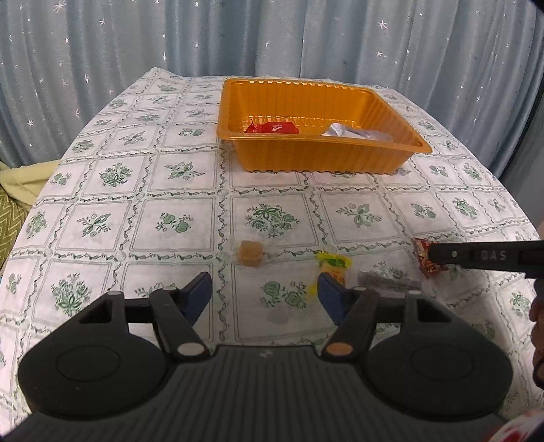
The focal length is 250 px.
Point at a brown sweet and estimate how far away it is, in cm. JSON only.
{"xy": [250, 252], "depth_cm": 22.1}
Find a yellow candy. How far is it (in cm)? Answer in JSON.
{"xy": [335, 266], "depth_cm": 21.5}
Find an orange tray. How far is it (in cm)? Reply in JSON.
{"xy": [305, 160], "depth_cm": 29.7}
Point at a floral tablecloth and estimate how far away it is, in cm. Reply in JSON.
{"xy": [176, 224], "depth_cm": 25.0}
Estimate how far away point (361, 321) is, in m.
0.072
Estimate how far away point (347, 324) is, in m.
0.071
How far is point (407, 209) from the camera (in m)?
0.285
